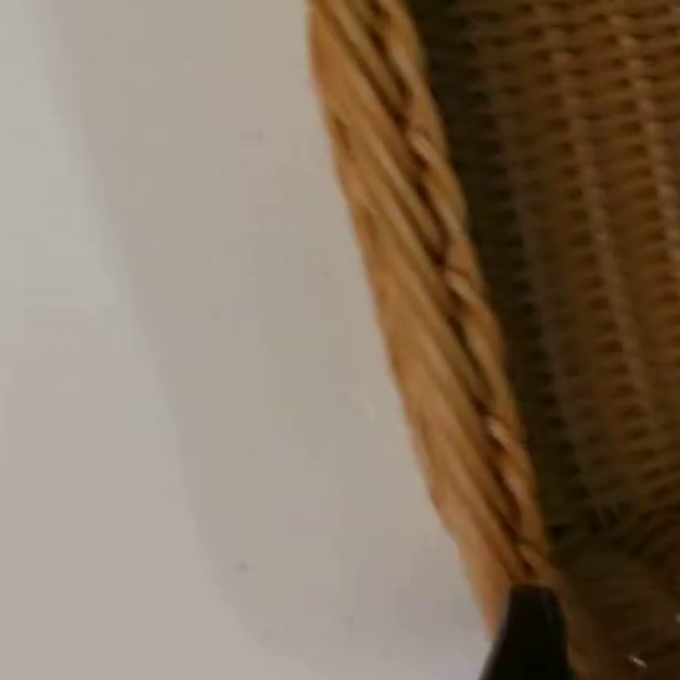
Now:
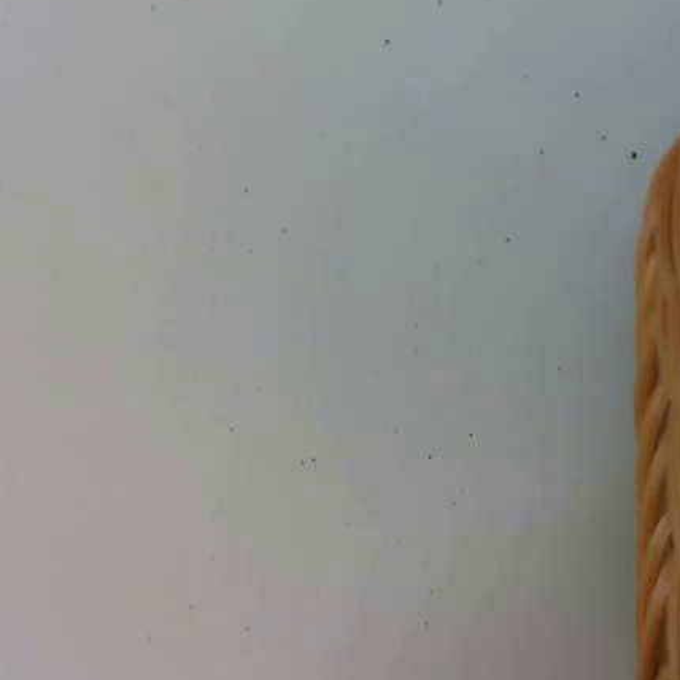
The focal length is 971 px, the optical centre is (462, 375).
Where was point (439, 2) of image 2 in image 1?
out of view
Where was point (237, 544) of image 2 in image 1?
[204, 227]
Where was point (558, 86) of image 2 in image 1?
out of view
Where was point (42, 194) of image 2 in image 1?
out of view
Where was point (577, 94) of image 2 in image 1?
out of view
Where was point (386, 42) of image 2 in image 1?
out of view
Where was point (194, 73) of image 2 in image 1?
out of view
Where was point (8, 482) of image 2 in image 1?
out of view
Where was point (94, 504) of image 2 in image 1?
[45, 185]
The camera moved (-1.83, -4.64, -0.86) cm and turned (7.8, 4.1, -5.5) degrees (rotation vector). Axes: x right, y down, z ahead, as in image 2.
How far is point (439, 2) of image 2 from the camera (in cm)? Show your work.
Same point in image 1: out of view, so can't triangulate
Depth by eye ≈ 26.8 cm
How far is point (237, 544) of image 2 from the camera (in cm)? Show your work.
Same point in image 1: (204, 227)
Lens distortion: small
Without the rotation = (204, 227) rotated by (-7.8, -4.1, 5.5) degrees = (141, 331)
Shift in y = 331 - 544 = -213 px
Pixels from centre = 331 - 375 = -44 px
Depth = (focal length × move down - pixels from centre × move ahead) / shift = (971 × (-4.64) - (-44) × (-0.86)) / (-213) = (-4505.44 - 37.84) / (-213) = -4543.28 / (-213) = 21.3 cm
